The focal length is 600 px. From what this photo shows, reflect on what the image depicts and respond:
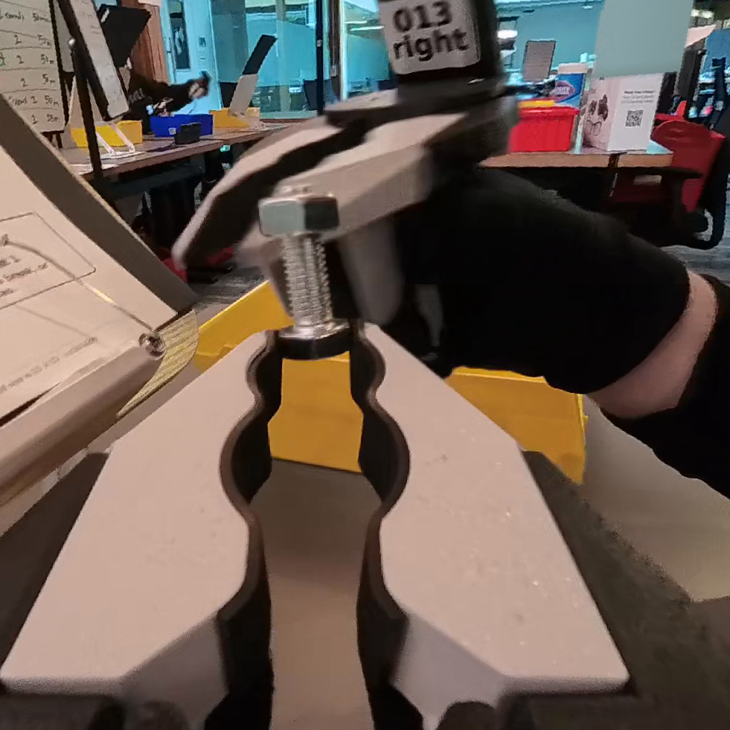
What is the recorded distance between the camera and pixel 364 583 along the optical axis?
0.254ft

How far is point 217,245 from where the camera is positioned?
0.176 metres

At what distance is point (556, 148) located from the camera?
1.746 m

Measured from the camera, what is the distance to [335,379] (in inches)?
16.72

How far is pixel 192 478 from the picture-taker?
0.086 metres

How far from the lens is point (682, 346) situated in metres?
0.296

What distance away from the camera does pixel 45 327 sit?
23.6cm

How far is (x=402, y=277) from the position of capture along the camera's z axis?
0.218m

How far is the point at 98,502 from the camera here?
3.20 inches
